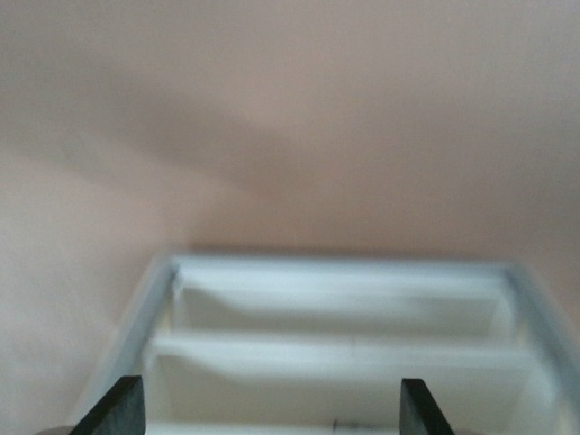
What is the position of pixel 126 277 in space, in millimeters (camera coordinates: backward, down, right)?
(-378, 52, -142)

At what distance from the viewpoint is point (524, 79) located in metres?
0.264

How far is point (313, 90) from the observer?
0.922ft

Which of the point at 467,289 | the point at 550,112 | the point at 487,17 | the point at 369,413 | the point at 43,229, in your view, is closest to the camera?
the point at 487,17

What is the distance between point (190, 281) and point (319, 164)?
13.3 cm

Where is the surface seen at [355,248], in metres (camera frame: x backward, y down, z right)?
(-0.339, 0.025, 0.051)

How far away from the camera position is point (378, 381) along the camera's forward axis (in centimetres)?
28.2

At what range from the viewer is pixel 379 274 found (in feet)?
1.064

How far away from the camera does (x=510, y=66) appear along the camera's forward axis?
0.261 metres

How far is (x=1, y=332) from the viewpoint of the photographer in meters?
0.433

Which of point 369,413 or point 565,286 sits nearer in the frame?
point 369,413

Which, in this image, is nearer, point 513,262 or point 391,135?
point 391,135

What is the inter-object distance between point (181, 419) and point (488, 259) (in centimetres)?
26.1

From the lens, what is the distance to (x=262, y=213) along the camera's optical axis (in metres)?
0.332

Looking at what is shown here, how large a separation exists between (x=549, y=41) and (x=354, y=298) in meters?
0.209

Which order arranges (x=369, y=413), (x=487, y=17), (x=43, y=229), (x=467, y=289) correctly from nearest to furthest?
(x=487, y=17) → (x=369, y=413) → (x=467, y=289) → (x=43, y=229)

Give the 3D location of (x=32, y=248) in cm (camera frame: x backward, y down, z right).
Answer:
(-37.3, 2.7, -22.0)

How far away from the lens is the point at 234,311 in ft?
1.135

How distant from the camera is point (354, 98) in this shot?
28.1cm

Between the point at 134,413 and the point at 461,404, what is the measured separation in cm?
23.2

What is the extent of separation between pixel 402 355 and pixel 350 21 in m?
0.203

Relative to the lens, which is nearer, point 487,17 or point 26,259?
point 487,17

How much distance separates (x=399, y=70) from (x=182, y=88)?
0.455ft
